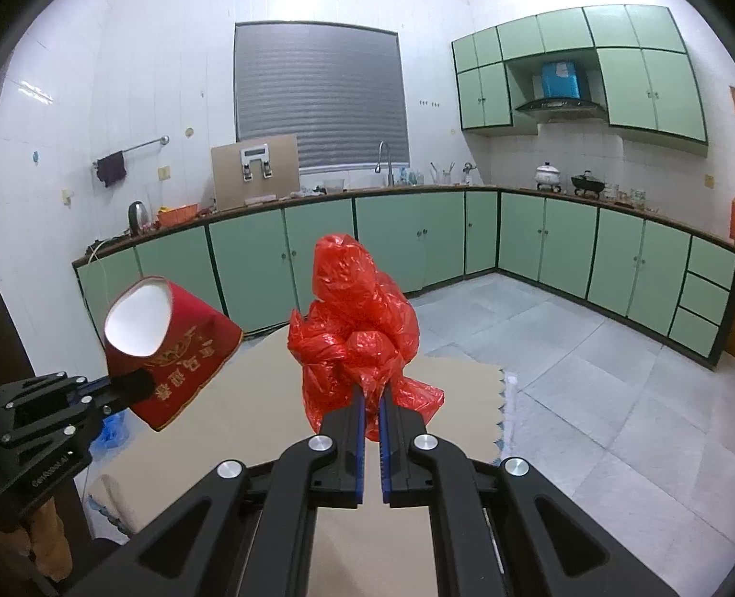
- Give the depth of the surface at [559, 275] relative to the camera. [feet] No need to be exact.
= 6
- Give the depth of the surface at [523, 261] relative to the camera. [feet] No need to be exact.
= 7
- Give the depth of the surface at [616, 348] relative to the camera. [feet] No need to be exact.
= 4
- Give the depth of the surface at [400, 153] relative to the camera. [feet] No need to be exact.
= 8
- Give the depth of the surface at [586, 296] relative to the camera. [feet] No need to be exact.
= 6
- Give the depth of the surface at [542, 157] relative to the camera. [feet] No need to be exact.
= 7
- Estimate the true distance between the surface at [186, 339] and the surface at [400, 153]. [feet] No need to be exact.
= 8
